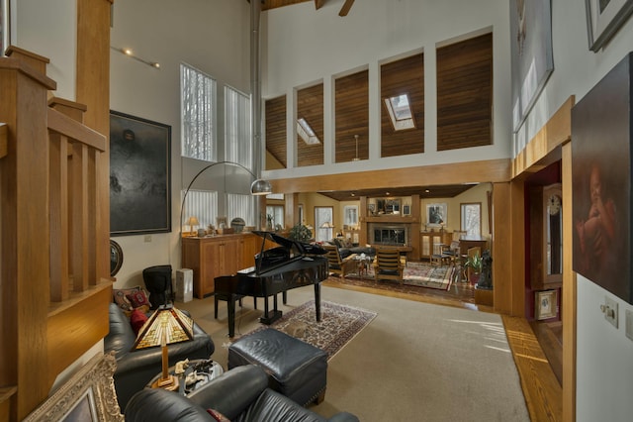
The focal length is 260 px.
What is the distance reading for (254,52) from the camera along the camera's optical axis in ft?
22.2

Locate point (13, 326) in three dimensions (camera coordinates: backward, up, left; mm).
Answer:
(-673, -299, 788)

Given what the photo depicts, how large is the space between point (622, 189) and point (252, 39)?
7.82 meters

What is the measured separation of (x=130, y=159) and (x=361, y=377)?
4.96 meters

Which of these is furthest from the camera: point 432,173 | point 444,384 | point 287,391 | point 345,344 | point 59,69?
point 432,173

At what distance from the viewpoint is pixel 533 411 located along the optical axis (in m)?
2.20

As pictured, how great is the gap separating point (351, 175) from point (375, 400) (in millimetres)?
4323

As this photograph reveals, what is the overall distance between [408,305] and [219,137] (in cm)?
558

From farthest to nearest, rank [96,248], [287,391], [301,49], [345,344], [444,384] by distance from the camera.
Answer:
[301,49] > [345,344] > [444,384] > [287,391] > [96,248]

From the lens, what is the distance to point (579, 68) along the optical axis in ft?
5.28

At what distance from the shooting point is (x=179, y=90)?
5426mm

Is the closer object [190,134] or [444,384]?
[444,384]

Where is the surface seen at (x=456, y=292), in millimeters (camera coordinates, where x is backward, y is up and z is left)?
(-5879, -1851, -3175)

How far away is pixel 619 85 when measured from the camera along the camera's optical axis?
109 cm

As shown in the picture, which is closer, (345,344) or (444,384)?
(444,384)

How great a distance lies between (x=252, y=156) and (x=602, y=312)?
21.4ft

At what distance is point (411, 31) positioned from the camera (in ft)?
17.2

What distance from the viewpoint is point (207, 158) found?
603 centimetres

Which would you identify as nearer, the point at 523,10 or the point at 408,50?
the point at 523,10

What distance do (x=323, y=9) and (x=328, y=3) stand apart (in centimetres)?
17

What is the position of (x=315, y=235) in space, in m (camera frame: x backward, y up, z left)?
(-12.25, -1.15, 0.07)

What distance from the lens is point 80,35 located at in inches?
58.6

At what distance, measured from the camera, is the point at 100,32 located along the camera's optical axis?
1604 millimetres
